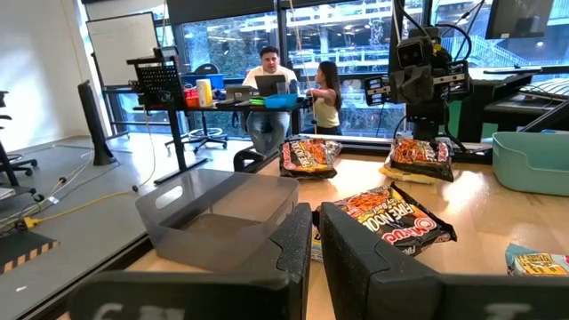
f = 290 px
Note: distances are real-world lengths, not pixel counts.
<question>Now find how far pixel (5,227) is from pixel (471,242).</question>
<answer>around 9.6 feet</answer>
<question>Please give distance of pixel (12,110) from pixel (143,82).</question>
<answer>around 8.1 feet</answer>
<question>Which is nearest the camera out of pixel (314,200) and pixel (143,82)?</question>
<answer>pixel (314,200)</answer>
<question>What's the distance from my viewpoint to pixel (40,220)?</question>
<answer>around 7.3 feet</answer>
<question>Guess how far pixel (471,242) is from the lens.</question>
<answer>around 1.3 feet</answer>
